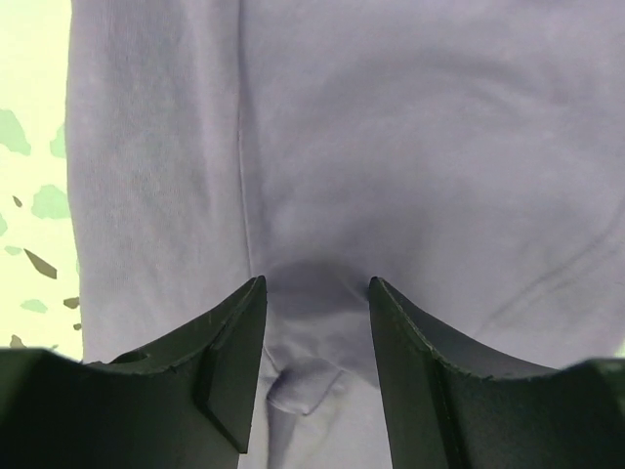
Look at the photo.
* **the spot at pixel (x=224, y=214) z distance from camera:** 15.9 cm
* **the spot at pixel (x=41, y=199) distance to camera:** 16.5 cm
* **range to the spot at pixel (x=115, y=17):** 13.5 cm
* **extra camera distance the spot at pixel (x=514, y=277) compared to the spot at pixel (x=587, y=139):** 2.2 cm
